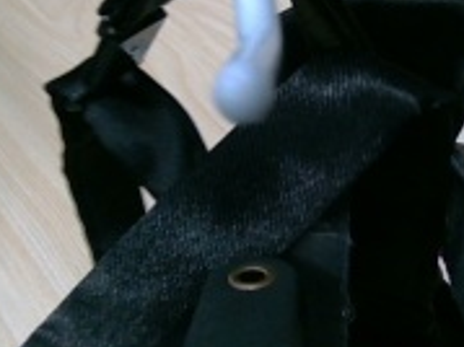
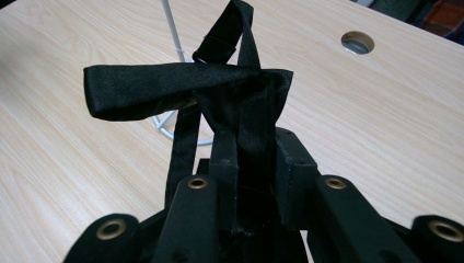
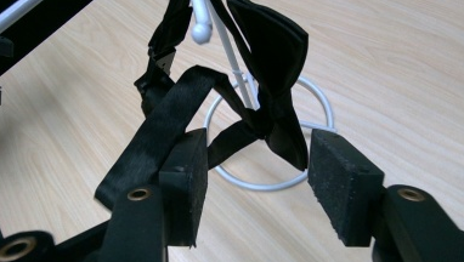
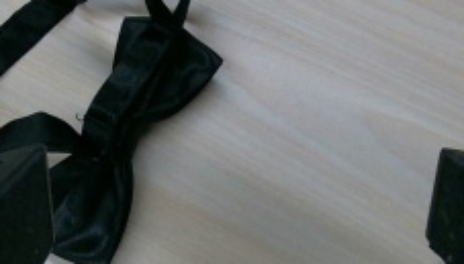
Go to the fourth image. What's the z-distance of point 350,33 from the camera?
0.195 m

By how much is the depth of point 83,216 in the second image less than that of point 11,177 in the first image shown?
0.088 m

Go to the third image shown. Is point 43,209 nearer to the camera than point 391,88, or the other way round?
point 391,88

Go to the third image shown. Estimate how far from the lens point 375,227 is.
0.071 m

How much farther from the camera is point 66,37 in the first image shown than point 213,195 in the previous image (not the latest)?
0.129 m

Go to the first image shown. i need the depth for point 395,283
0.093 m

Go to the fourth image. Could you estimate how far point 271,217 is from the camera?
0.174 m

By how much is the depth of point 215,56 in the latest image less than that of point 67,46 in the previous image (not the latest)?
0.258 m

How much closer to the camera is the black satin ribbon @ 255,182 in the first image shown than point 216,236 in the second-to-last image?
0.152 m

